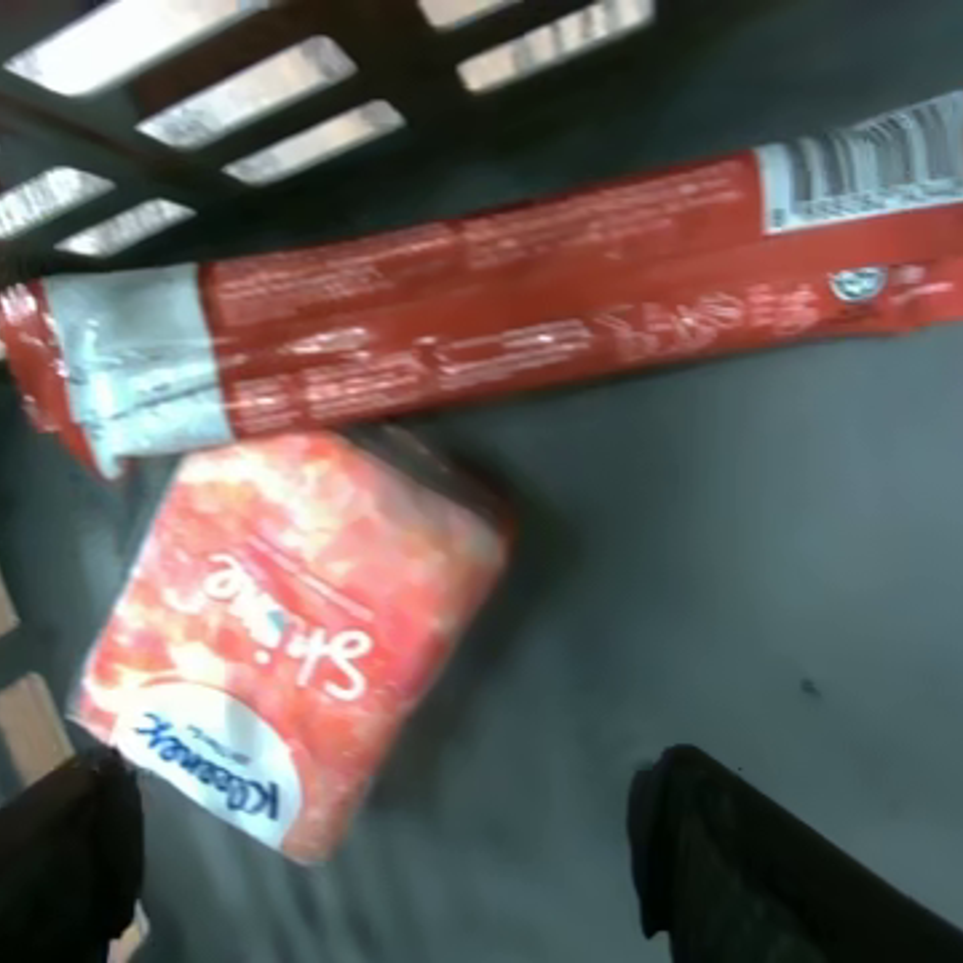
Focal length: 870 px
If we cropped this photo down to only its left half, would the red tissue pack still be in it? yes
Right or left: which direction should I push the red tissue pack to close its gap with the photo's centre line? right
A caption banner slides in from one edge of the photo. From which edge, top or bottom, must it come to cover the long red wrapper before the red tissue pack? top
